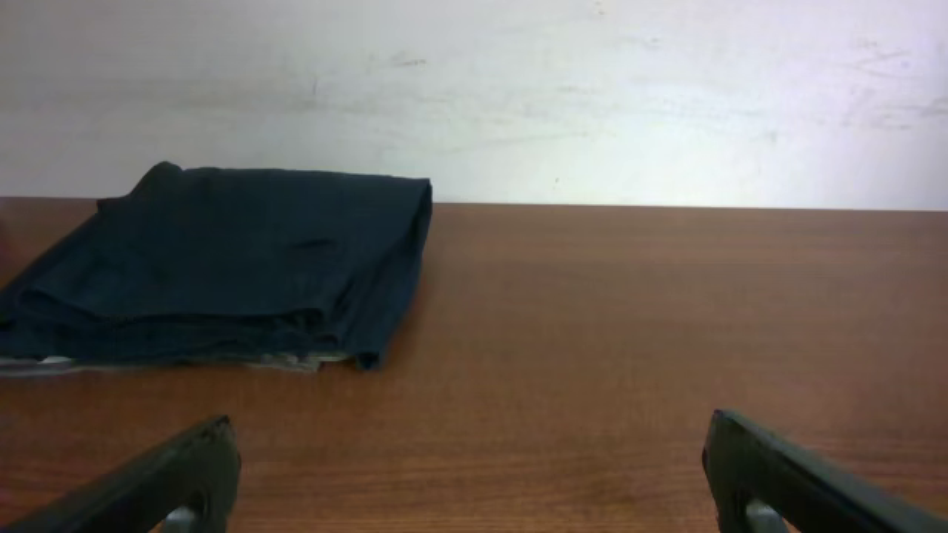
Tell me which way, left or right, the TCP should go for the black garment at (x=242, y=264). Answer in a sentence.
Horizontally, the black garment is offset from the gripper to the left.

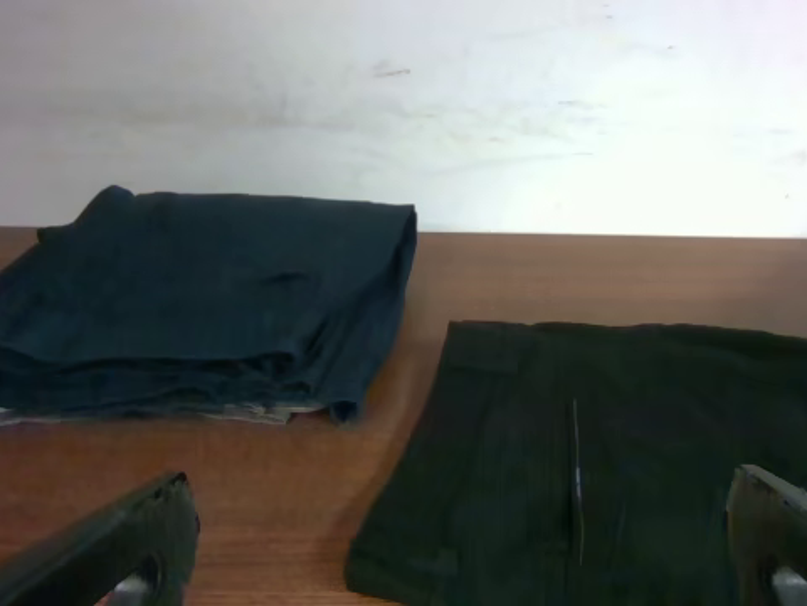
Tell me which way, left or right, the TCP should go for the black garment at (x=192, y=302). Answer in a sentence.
Horizontally, the black garment at (x=192, y=302) is offset from the gripper to the left.

